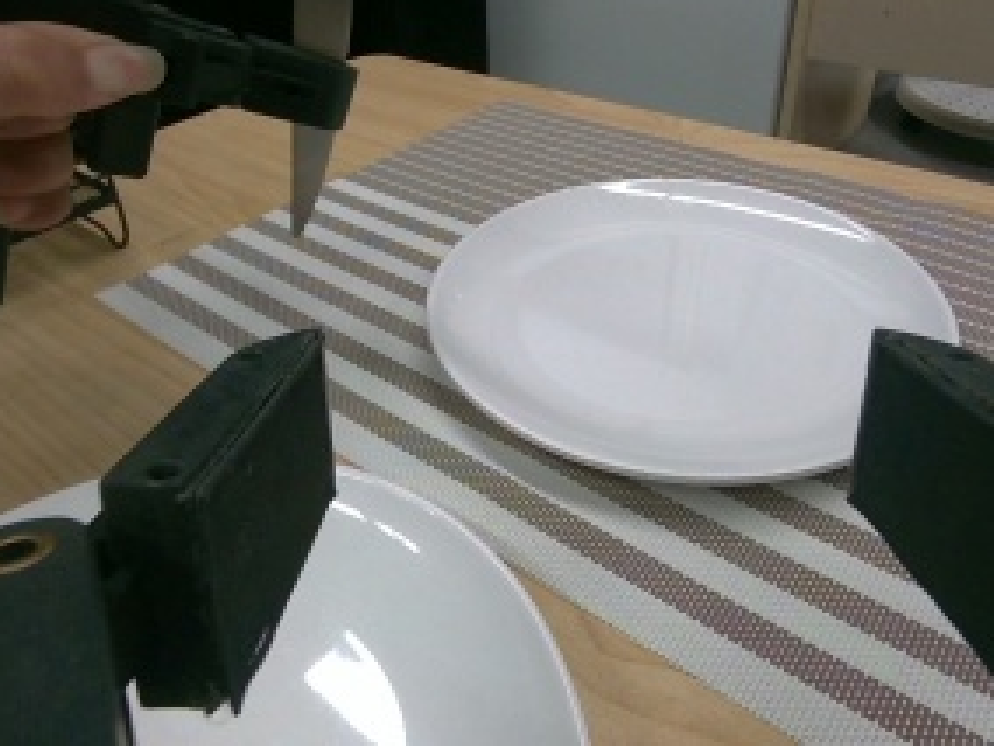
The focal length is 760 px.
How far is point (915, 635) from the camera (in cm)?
20.0
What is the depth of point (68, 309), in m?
0.343
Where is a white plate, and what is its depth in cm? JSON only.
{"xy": [659, 309], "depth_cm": 31.9}
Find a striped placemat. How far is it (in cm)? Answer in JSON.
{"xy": [750, 579], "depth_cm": 21.6}
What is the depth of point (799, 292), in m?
0.322
